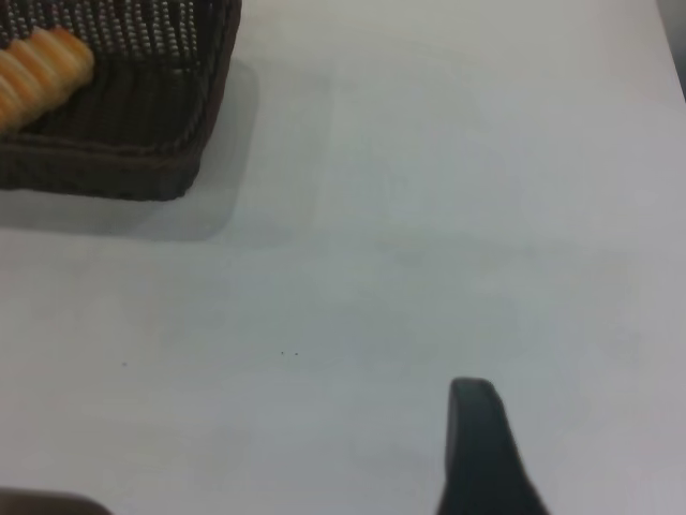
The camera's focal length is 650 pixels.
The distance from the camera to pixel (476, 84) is 60 centimeters.
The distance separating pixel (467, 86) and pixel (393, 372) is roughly 29 centimeters.
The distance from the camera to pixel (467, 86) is 60 centimeters.
